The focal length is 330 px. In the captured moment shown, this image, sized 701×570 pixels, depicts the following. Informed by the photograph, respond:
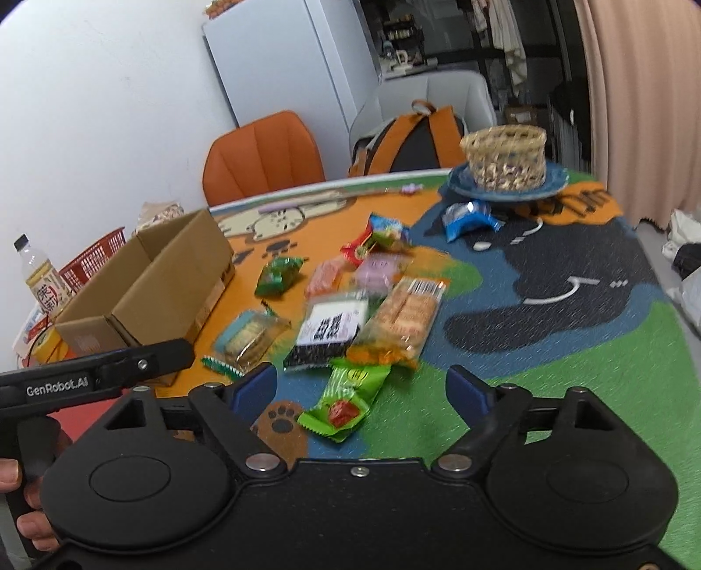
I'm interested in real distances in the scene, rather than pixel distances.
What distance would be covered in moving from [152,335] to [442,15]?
11.251 ft

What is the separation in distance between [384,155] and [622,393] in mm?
767

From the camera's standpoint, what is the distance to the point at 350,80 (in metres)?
1.021

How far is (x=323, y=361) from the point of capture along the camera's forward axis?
0.233 m

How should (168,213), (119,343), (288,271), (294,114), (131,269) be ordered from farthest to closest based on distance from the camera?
(294,114), (168,213), (131,269), (288,271), (119,343)

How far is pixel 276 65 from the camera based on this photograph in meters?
1.009

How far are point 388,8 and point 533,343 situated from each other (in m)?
3.454

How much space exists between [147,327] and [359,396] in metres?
0.208

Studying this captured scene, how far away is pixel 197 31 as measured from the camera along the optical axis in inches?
36.92

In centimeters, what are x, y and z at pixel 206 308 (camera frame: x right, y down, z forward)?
(-17.7, 2.2, 35.0)

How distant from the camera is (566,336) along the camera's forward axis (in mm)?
204

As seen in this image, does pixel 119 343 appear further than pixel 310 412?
Yes

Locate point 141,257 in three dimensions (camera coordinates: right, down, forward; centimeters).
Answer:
(-32.9, -4.8, 41.6)

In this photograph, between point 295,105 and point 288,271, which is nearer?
point 288,271

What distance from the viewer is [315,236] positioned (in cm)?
44.4

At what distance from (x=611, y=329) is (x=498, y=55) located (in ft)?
10.412

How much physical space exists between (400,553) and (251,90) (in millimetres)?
1426

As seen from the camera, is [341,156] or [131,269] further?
[341,156]

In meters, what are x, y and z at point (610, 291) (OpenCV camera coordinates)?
(0.214, 0.002, 0.219)

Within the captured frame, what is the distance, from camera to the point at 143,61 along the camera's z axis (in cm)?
77.3

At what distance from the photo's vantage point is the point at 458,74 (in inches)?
28.86

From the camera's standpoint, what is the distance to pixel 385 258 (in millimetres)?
313

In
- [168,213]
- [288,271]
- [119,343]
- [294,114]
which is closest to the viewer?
[119,343]
